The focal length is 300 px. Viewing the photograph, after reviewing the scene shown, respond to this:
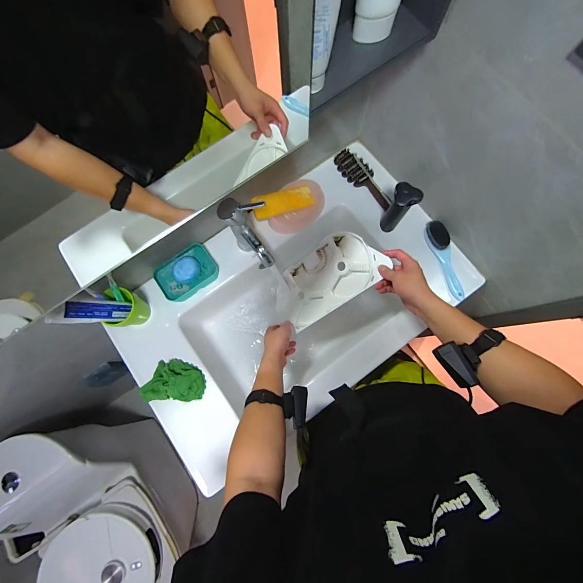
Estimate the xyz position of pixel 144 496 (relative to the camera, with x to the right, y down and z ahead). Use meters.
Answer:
(-0.473, 0.662, 0.947)

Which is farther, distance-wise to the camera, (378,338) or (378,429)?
(378,338)

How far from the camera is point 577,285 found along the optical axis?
51.8cm

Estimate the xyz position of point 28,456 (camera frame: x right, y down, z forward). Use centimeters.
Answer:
(-75.9, 47.4, 84.4)

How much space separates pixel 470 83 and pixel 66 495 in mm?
1474

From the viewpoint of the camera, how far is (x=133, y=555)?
84.7 centimetres

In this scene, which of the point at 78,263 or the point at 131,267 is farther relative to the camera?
the point at 78,263

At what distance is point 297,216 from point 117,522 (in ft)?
3.329

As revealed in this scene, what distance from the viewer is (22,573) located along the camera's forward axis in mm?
1163

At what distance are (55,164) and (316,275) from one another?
0.544 m

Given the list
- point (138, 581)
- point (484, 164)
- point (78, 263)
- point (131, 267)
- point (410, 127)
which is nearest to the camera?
point (484, 164)

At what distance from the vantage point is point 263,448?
0.432m

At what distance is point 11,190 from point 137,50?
129.5 centimetres

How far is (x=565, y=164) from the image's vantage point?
42.6cm

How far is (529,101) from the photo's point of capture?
0.412m

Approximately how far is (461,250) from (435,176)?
0.188 metres

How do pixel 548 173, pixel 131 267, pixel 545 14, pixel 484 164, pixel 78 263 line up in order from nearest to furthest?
pixel 545 14, pixel 548 173, pixel 484 164, pixel 131 267, pixel 78 263

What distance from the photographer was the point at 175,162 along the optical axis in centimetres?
76.5

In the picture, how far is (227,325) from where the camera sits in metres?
0.792

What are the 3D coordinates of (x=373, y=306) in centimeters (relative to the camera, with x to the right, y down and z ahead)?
(23.0, 4.2, 82.9)

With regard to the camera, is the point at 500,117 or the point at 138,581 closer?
the point at 500,117

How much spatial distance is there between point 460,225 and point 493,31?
1.133 ft

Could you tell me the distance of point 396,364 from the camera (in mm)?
728
